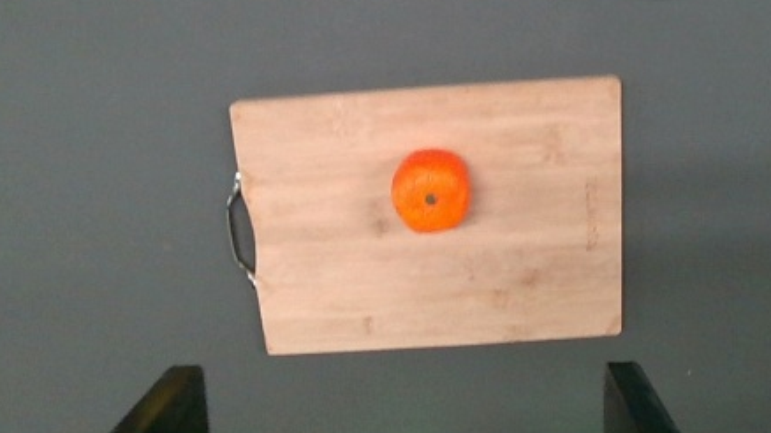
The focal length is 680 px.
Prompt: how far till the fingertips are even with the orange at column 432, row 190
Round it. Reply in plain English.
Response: The axial distance from the jaws to the orange at column 432, row 190 is 37cm.

